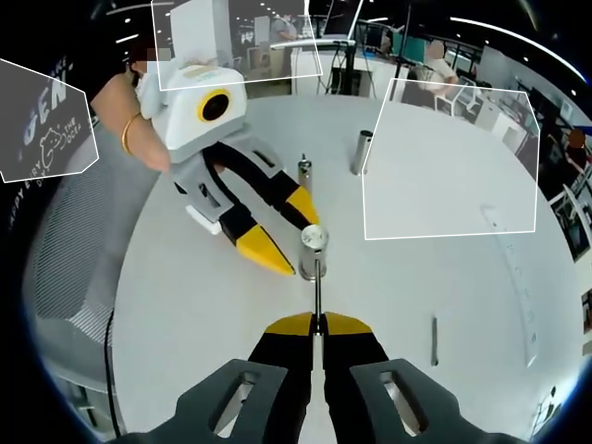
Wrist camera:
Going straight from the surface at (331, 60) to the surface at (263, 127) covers 163 cm.
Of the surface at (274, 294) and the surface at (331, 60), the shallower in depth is the surface at (274, 294).
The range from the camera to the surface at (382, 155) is 30 cm.
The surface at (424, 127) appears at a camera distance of 40 cm.
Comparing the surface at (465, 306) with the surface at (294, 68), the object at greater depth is the surface at (294, 68).
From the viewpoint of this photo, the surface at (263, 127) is 35 cm away.
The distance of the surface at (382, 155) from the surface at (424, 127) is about 24 cm.
